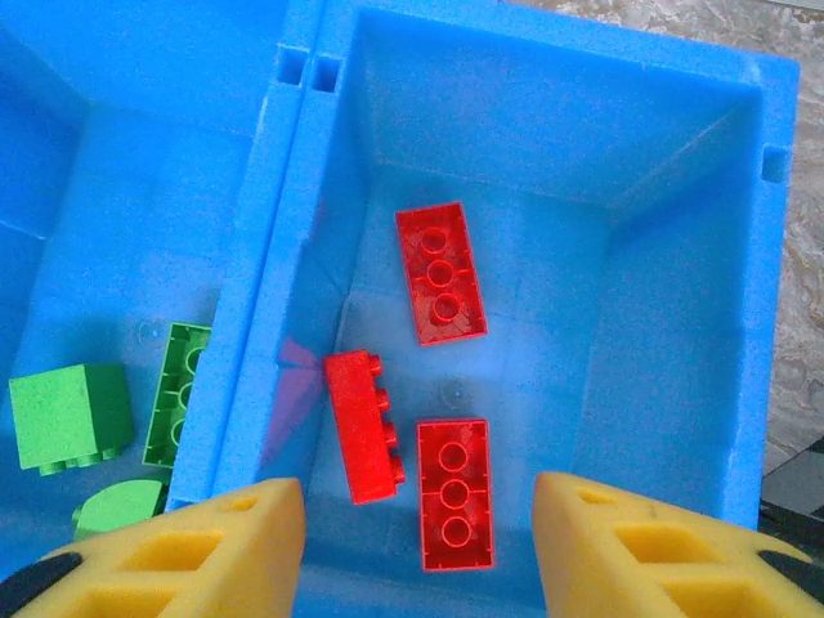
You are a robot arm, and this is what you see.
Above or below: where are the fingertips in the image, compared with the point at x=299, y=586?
In the image, the fingertips are above the point at x=299, y=586.
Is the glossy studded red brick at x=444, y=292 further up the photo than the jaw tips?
Yes.
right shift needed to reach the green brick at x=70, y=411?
no
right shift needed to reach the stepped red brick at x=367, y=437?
no
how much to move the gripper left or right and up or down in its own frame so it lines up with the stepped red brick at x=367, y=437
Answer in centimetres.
Go 2.0 centimetres left and 6.8 centimetres down.
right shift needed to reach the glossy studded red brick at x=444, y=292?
yes
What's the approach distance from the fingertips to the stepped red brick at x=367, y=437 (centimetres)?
It's 10.1 centimetres.
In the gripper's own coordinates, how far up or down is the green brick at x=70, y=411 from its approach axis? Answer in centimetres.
Shift 5.6 centimetres down.
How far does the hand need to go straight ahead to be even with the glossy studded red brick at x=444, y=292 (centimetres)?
Around 14.5 centimetres to go.
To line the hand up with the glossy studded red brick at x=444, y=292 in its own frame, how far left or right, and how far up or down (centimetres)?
You'd move 1.4 centimetres right and 2.0 centimetres down.
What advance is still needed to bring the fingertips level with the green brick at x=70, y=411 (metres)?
About 0.102 metres, forward only.
